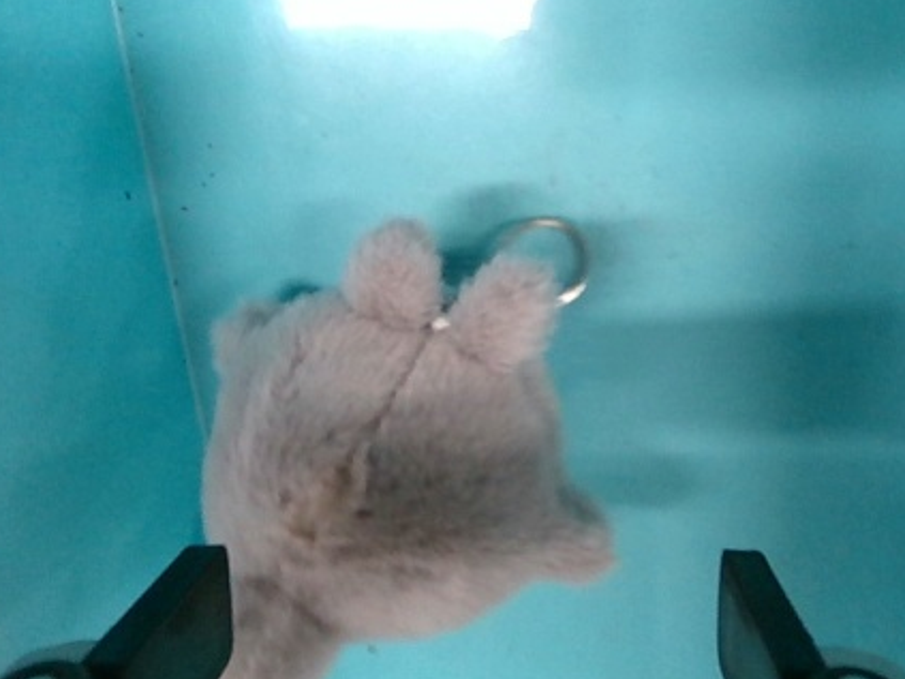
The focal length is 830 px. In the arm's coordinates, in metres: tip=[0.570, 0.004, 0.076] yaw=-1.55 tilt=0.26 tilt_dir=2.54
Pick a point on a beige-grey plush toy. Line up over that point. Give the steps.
Beige-grey plush toy: pixel (390, 468)
Where the gripper would land: (483, 568)
Error right in the picture ≈ -0.019 m
Error up in the picture ≈ 0.022 m
Picture right, in the arm's axes = (cos(yaw), sin(yaw)) = (cos(-1.55), sin(-1.55)) = (0.021, -1.000)
Picture up, in the arm's axes = (-sin(yaw), cos(yaw)) = (1.000, 0.021)
Move = error right * picture right + error up * picture up = -0.019 * (0.021, -1.000) + 0.022 * (1.000, 0.021) = (0.022, 0.019) m
Goal = tip + move = (0.570, 0.004) + (0.022, 0.019) = (0.592, 0.023) m
Distance to move = sqrt(0.022^2 + 0.019^2) = 0.029 m
Already lined up (within 0.02 m)? 0.029 >= 0.02, so no
